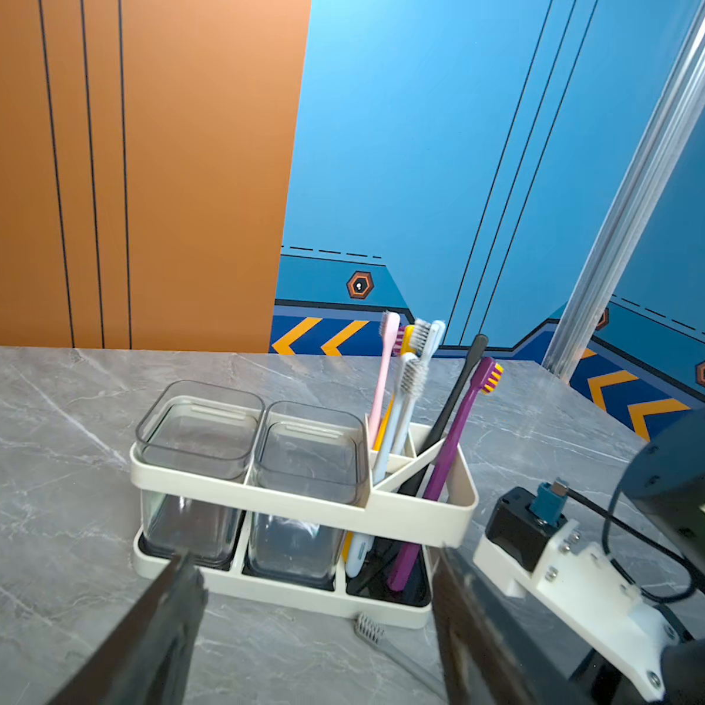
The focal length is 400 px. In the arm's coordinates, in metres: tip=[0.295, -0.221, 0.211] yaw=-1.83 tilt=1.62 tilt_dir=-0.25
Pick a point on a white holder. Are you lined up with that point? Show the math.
White holder: at (304, 505)
Going straight down, the gripper lands: below the picture
Offset right in the picture ~ 0.013 m
Offset up in the picture ~ 0.121 m
Picture right, in the arm's axes = (cos(yaw), sin(yaw)) = (cos(-1.83), sin(-1.83)) = (-0.256, -0.967)
Picture up, in the arm's axes = (-sin(yaw), cos(yaw)) = (0.967, -0.256)
Move = offset right * picture right + offset up * picture up = 0.013 * (-0.256, -0.967) + 0.121 * (0.967, -0.256) = (0.114, -0.044) m
Goal = tip + move = (0.295, -0.221) + (0.114, -0.044) = (0.409, -0.265) m
Distance to move = sqrt(0.114**2 + (-0.044)**2) = 0.122 m
Lined up (within 0.02 m)? 0.122 >= 0.02, so no
